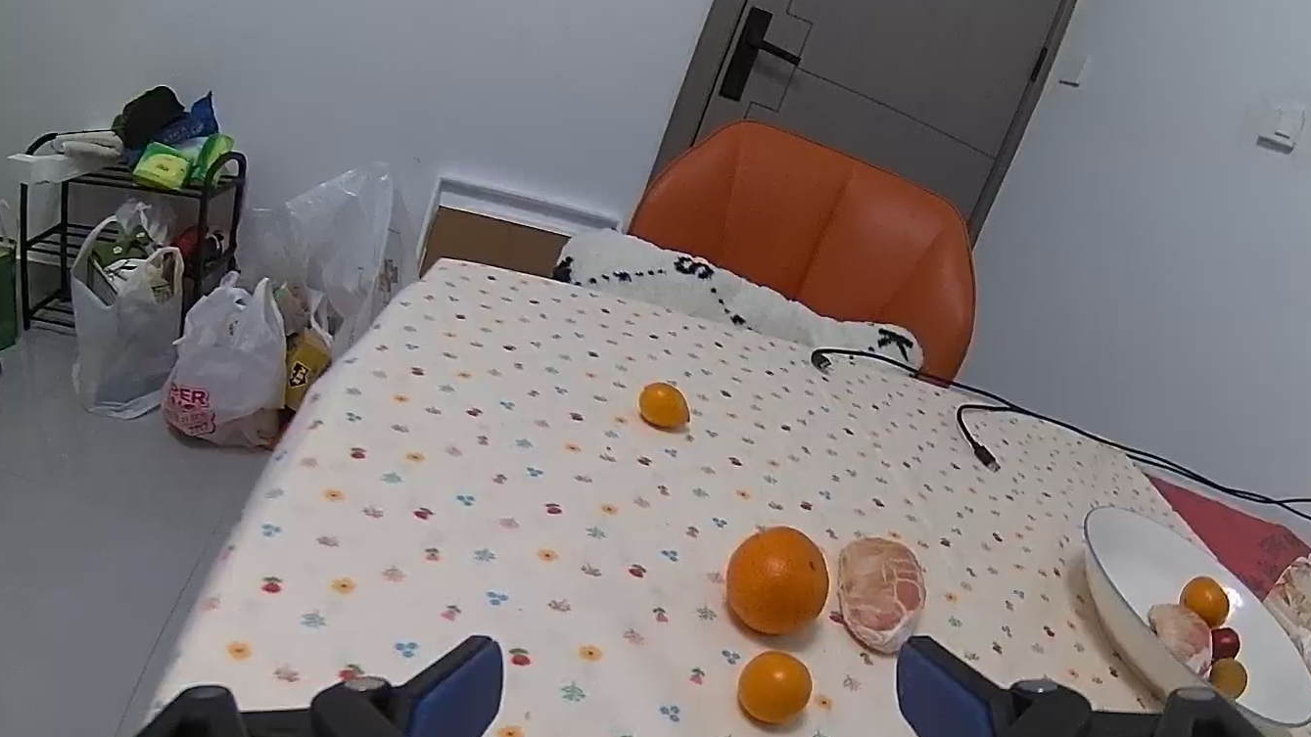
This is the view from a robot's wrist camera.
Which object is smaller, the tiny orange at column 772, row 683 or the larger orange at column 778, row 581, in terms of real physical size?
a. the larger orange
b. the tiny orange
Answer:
b
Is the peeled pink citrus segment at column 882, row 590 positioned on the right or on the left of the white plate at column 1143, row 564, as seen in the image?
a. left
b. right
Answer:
a
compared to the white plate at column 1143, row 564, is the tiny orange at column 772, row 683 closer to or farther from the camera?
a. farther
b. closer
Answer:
b
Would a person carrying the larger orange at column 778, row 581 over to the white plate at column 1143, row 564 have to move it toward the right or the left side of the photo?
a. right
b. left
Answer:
a
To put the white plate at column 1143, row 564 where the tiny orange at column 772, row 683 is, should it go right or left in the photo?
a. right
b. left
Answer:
b
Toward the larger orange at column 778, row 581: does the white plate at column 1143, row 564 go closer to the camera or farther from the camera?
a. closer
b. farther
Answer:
a
